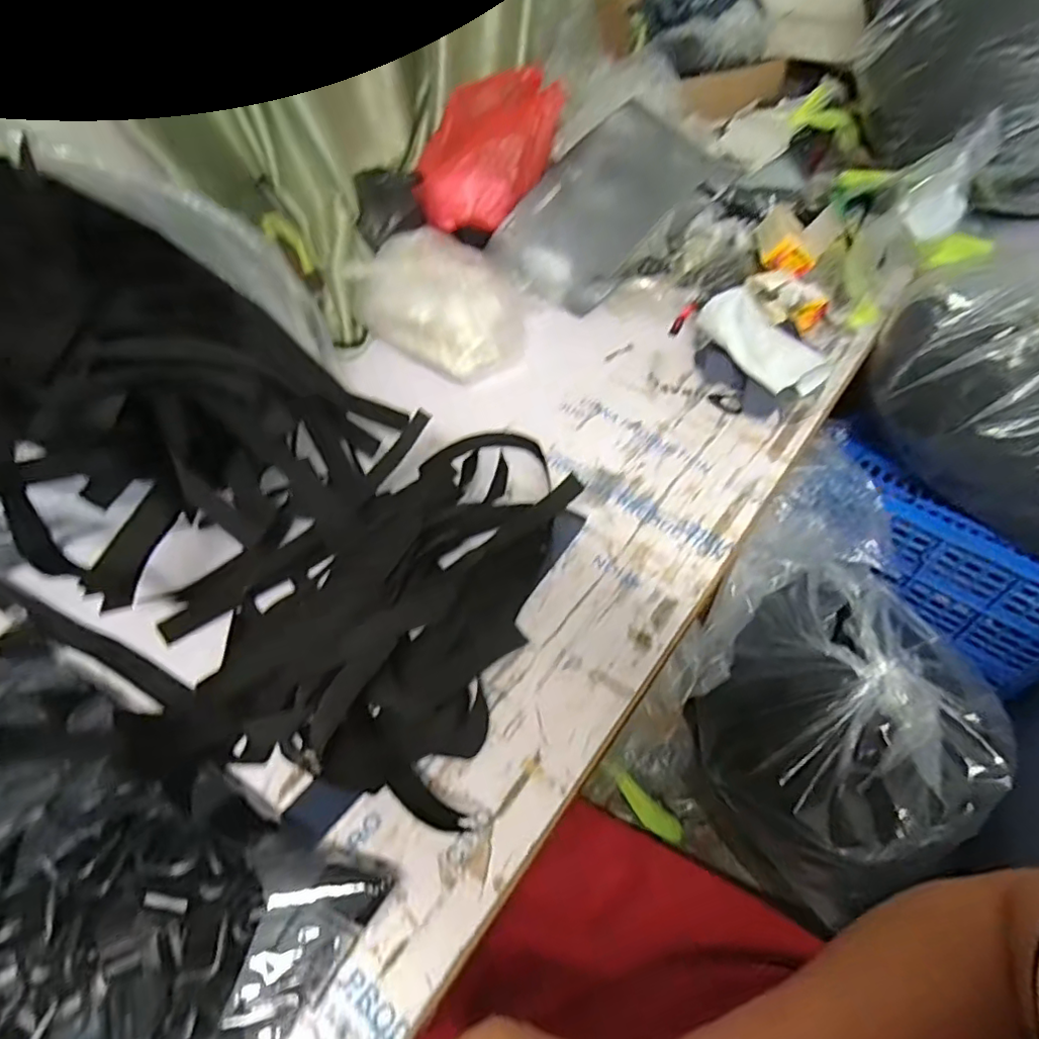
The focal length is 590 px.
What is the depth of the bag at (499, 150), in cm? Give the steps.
Opposite edges: (533, 66), (448, 233)
Physical size ≈ 28.6 cm
Apparent size = √((533 − 448)² + (233 − 66)²) = 187 px
Depth = focal length × physical size / apparent size = 590 × 28.6 / 187 = 90.2 cm
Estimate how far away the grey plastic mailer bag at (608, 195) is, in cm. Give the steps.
Opposite edges: (523, 284), (683, 131)
Physical size ≈ 33.4 cm
Apparent size = √((683 − 523)² + (284 − 131)²) = 221 px
Depth = focal length × physical size / apparent size = 590 × 33.4 / 221 = 89.2 cm
